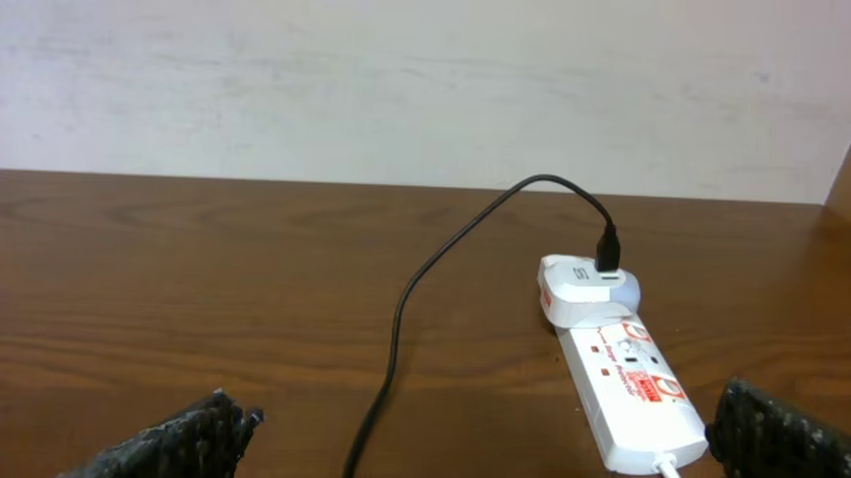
1. How big is the gap between the gripper tips and the socket at (630, 383) (mm)? Tell me briefly.
About 244 millimetres from the socket at (630, 383).
